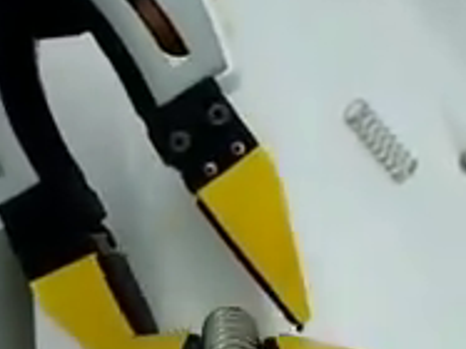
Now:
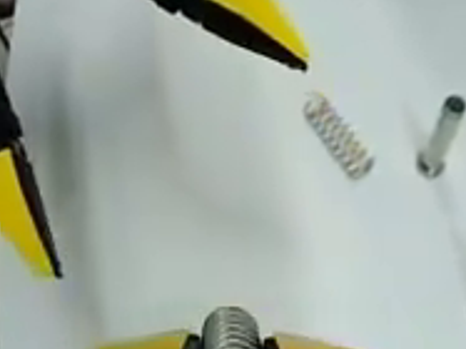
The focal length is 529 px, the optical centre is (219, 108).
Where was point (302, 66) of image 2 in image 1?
moved
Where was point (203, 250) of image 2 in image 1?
hidden
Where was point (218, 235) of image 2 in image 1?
hidden
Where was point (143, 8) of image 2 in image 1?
hidden
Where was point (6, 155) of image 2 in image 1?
moved
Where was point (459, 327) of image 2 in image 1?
out of view
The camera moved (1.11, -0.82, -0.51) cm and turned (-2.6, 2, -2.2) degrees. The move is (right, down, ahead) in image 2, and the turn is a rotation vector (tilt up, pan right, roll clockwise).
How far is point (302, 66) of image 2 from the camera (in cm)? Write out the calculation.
In image 1: it moved, so can't triangulate
Depth ≈ 20.1 cm
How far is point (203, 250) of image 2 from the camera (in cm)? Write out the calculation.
In image 1: hidden, so can't triangulate
Depth ≈ 26.5 cm
